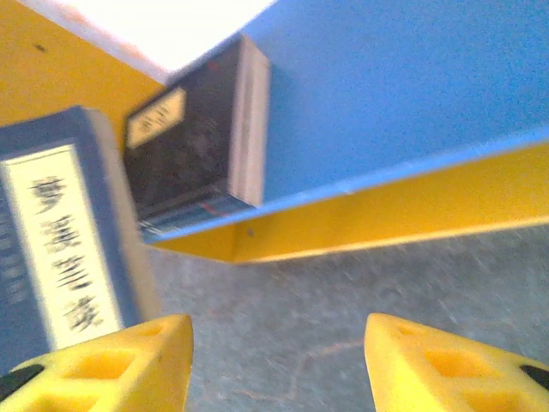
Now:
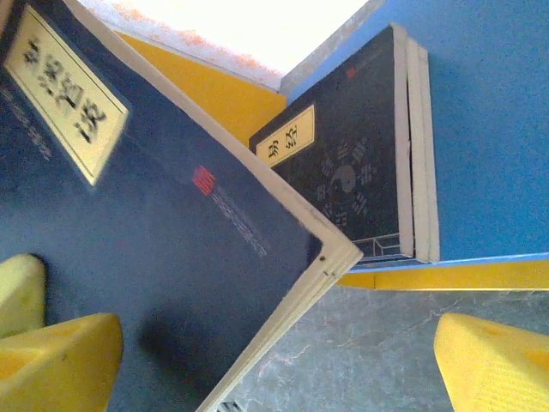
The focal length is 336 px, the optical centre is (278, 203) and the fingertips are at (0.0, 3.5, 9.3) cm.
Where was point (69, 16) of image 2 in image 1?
out of view
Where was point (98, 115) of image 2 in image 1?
out of view
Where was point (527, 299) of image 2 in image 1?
[336, 259]
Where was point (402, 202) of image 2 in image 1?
[235, 159]
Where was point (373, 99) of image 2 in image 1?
[224, 87]
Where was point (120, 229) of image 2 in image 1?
out of view
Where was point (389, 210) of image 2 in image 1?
[226, 166]
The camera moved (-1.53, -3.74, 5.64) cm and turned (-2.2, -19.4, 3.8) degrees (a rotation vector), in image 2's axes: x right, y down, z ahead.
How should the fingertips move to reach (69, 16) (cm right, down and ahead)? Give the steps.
In image 1: out of view, so can't triangulate
Estimated depth: about 12.4 cm
Right of the camera = (x - centre x) * depth / focal length = (69 - 278) * 12.4 / 336 = -7.7 cm
Down from the camera = (y - centre y) * depth / focal length = (16 - 203) * 12.4 / 336 = -6.9 cm
Offset = (right, down, depth) - fingertips = (-7.7, -6.9, 12.4) - (0.0, 3.5, 9.3) = (-7.7, -10.4, 3.1) cm
Between the fingers? no
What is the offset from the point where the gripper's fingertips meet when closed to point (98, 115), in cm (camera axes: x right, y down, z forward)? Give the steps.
In image 1: out of view, so can't triangulate
Estimated depth: about 11.3 cm
Right of the camera = (x - centre x) * depth / focal length = (98 - 278) * 11.3 / 336 = -6.1 cm
Down from the camera = (y - centre y) * depth / focal length = (115 - 203) * 11.3 / 336 = -3.0 cm
Offset = (right, down, depth) - fingertips = (-6.1, -3.0, 11.3) - (0.0, 3.5, 9.3) = (-6.1, -6.5, 2.0) cm
Between the fingers? no
